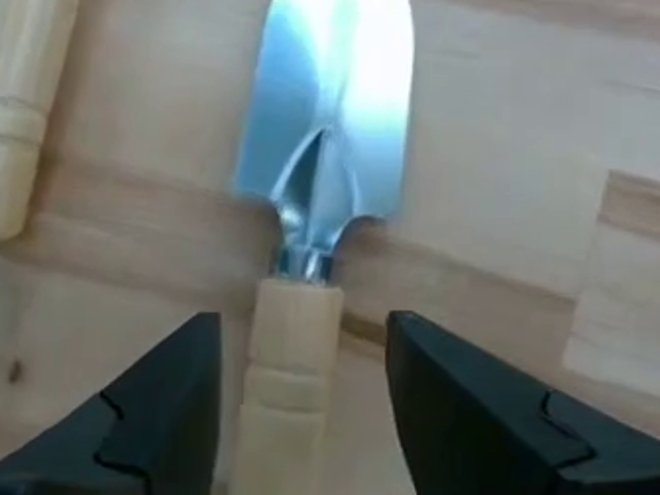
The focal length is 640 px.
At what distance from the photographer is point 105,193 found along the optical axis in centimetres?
13.4

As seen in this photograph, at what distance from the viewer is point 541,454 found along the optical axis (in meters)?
0.066

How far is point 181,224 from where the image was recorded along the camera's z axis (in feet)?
0.443

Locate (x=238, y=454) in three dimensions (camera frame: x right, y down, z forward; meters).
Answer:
(-0.018, 0.040, 0.123)

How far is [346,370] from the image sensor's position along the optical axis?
136 millimetres

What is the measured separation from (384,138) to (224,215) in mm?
37

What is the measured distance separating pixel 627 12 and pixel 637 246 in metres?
0.051

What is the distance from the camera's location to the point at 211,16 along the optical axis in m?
0.138

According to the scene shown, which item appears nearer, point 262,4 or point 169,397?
point 169,397

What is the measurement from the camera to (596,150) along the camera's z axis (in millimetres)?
142

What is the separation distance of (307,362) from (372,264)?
0.027m

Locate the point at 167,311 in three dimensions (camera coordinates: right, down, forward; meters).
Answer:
(-0.035, 0.014, 0.134)

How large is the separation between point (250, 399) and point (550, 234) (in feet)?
0.235

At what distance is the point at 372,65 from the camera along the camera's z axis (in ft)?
0.443

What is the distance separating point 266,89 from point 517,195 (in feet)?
0.190

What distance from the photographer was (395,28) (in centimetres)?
13.7

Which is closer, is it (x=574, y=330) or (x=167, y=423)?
(x=167, y=423)

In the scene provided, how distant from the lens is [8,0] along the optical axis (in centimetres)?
12.0

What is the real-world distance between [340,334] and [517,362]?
0.037 meters

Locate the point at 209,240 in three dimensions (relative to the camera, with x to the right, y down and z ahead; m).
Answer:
(-0.026, -0.002, 0.135)

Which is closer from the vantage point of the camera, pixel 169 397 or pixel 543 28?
pixel 169 397
